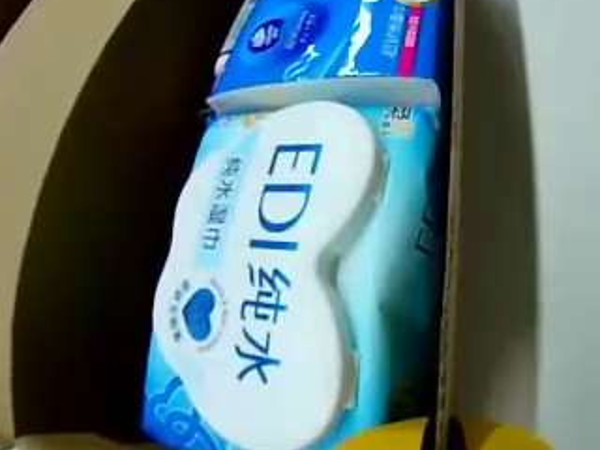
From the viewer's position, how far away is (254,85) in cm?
15.0

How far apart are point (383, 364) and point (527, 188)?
0.106m

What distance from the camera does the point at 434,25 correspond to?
13.0 centimetres

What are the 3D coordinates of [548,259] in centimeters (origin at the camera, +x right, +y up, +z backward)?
(10.0, -1.4, -13.8)

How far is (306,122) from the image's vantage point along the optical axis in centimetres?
13.0

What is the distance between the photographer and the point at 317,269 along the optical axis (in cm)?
10.9

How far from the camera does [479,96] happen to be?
6.88 inches

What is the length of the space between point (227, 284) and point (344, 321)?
1.49 inches

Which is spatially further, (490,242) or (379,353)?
(490,242)

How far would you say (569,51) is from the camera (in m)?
0.164

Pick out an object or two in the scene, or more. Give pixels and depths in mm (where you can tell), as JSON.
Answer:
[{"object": "shoe box", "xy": [12, 242]}, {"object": "wet-wipe pack", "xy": [299, 291], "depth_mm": 108}]

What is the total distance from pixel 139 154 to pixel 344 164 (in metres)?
0.116

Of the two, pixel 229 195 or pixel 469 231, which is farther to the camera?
pixel 469 231

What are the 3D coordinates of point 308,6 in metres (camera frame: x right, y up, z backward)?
(-0.003, 0.095, -0.157)

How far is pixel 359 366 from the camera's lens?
3.96 inches

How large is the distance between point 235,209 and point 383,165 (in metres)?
0.049

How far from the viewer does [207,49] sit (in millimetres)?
217

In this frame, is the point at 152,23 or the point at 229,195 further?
the point at 152,23
